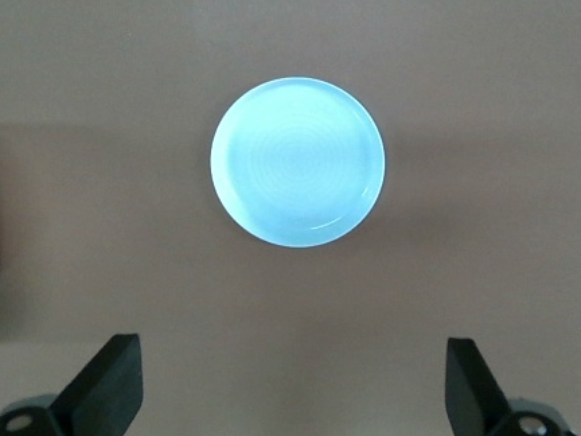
State whether the light blue plate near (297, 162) appears left or right of the gripper. Reply in plain English. I'm going with left.
Along the line the hand is pointing, how far ahead of the fingertips does the light blue plate lie? Answer in cm. Reply in plain English. About 40.5 centimeters.
In the wrist cam view, is the light blue plate up or down from where the gripper points, and by how much? Answer in cm. Reply in plain English. Target offset 1.2 centimeters up.
